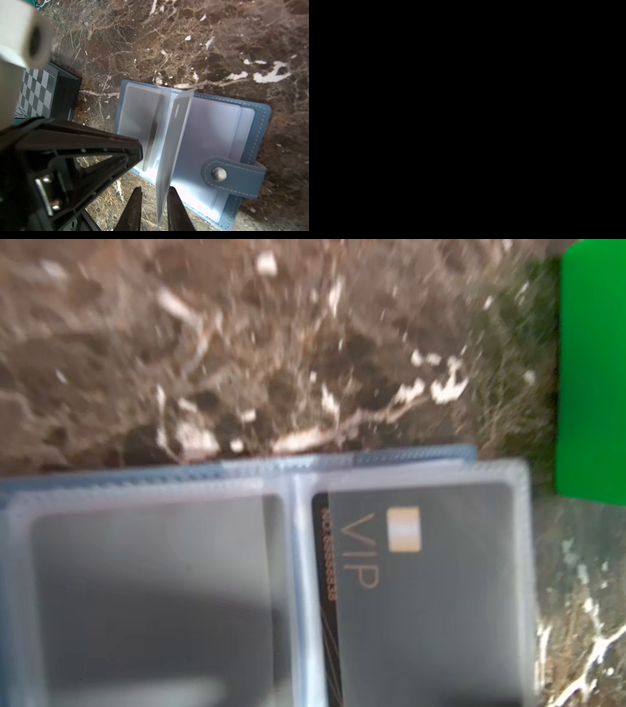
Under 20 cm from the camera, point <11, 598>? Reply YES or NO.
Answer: YES
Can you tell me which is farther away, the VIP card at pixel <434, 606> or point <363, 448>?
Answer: Point <363, 448>
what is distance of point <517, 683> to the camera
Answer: About 9.5 cm
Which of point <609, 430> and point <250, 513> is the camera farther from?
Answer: Point <609, 430>
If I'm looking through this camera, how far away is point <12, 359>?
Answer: About 9.0 cm
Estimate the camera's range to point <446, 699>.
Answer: About 10.3 cm
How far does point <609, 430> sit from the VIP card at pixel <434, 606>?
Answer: About 13.0 cm
